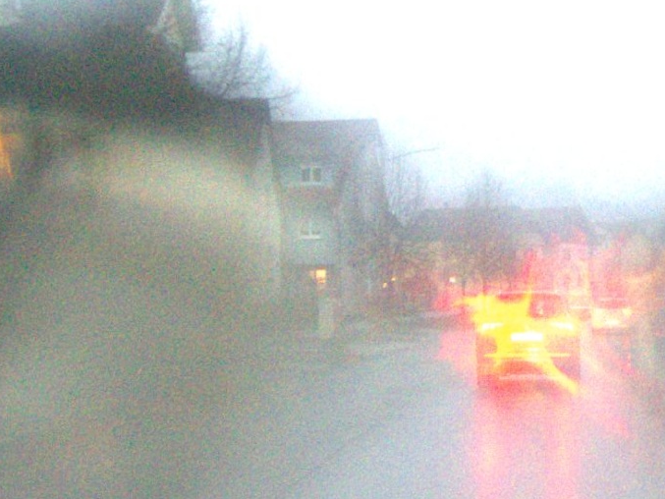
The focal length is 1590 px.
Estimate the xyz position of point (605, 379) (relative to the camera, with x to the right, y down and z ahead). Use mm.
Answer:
(4581, 2082, 26322)

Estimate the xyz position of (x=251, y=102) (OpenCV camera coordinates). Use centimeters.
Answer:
(-164, -288, 3321)

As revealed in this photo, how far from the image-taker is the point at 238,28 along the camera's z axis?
31.8 m

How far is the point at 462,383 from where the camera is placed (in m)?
26.4

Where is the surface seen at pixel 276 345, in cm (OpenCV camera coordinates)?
(-153, 253, 4431)

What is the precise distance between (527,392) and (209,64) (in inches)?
440

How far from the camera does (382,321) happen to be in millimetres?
59324

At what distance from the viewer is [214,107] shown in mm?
32158

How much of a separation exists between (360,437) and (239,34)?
15746 mm

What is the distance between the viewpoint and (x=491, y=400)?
26.3 m

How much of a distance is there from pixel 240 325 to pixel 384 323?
535 cm

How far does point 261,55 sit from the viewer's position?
33607mm

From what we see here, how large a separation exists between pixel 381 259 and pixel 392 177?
11.5 feet

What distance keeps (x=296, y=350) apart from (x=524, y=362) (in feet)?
61.4

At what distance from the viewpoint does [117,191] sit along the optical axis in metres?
32.6

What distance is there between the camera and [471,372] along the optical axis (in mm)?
26444

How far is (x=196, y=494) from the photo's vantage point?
41.1 feet
